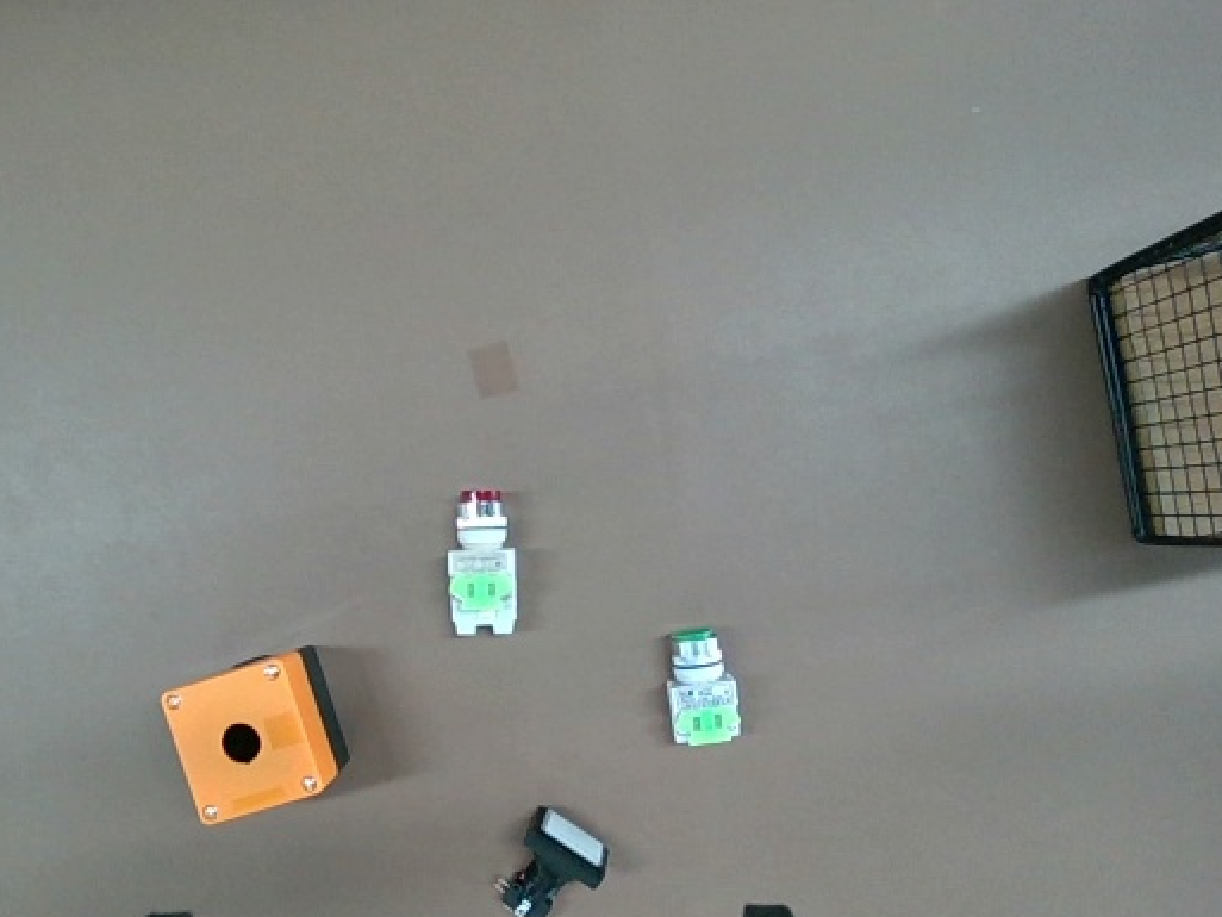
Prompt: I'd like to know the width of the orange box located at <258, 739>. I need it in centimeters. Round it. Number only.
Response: 9

